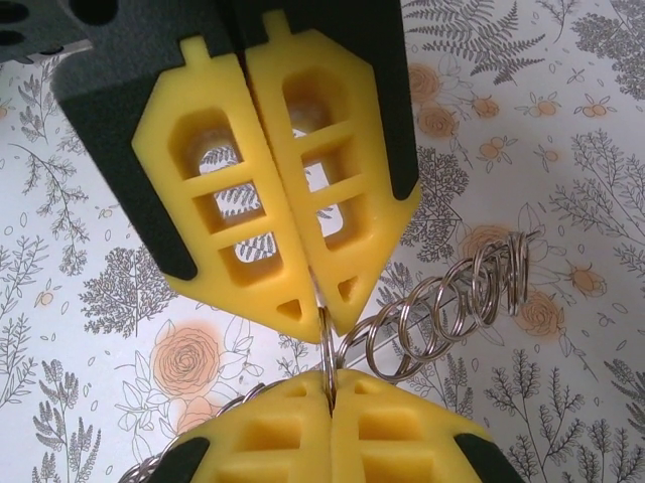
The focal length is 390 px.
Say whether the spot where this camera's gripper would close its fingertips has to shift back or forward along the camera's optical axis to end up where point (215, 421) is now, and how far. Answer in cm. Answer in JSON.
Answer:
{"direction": "back", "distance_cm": 2.4}

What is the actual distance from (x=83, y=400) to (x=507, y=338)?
0.242 metres

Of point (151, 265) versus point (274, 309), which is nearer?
point (274, 309)

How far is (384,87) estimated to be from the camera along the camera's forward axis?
6.9cm

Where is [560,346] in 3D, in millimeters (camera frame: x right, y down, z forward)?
(133, 60, 220)

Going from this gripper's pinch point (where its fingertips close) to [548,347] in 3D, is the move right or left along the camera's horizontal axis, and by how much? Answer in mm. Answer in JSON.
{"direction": "right", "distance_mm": 125}

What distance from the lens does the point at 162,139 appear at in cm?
6.2

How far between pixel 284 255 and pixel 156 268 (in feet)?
0.647

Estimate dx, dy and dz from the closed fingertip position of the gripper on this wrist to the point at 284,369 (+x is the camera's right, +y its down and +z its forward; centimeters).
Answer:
(-2.4, 3.7, 12.7)

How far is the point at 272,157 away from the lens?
7.0 cm

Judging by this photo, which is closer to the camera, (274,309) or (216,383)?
(274,309)

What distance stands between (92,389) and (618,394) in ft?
0.948

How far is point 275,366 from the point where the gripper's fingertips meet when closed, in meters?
0.136

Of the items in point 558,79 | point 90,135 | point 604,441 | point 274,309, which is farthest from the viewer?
point 558,79

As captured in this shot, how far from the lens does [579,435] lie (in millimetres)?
202

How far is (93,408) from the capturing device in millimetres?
216

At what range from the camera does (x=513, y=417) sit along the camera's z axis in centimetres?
20.6

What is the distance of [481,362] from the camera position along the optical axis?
218mm

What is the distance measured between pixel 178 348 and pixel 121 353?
0.034 meters

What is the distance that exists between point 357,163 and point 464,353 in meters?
0.179

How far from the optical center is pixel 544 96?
0.292 m

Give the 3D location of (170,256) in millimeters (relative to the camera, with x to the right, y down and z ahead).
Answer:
(-28, 3, 71)

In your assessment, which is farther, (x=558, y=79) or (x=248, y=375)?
(x=558, y=79)

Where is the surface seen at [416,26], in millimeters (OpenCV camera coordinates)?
(77, -180, 327)

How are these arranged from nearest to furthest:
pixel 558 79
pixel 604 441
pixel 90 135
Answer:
1. pixel 90 135
2. pixel 604 441
3. pixel 558 79

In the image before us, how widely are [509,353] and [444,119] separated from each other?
0.168 metres

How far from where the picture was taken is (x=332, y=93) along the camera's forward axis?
72 millimetres
